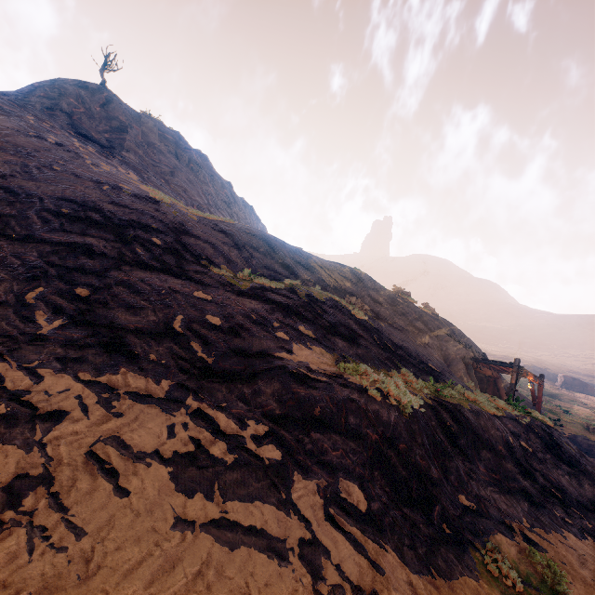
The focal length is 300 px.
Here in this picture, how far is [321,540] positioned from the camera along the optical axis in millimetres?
3465

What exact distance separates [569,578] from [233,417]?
5.83 metres

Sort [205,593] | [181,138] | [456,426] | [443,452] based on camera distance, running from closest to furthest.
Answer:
1. [205,593]
2. [443,452]
3. [456,426]
4. [181,138]

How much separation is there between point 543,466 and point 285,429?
7.60 m

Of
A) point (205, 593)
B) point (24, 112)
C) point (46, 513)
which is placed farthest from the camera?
point (24, 112)

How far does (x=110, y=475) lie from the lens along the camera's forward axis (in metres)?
3.27

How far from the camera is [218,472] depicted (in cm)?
376

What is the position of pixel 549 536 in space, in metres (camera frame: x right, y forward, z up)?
(4.67, 5.50, -4.43)

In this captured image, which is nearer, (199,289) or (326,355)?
(326,355)

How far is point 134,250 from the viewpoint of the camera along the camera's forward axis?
357 inches

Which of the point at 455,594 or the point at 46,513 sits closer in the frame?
the point at 46,513

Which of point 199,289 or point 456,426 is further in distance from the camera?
point 199,289

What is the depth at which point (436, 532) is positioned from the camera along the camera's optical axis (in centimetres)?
455

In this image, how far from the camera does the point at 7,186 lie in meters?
10.2

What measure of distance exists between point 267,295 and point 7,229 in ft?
24.3

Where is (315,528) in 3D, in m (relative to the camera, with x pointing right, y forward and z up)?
(0.22, 3.58, -2.78)

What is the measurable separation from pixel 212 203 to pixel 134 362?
27773 mm

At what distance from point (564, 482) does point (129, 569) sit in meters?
10.1

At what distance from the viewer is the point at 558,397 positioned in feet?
131

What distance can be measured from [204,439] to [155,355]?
7.13 feet

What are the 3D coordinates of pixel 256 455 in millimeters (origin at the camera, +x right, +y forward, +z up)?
(-593, 4262, -2257)

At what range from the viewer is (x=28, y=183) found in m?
10.8

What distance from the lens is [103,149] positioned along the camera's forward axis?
22203 millimetres
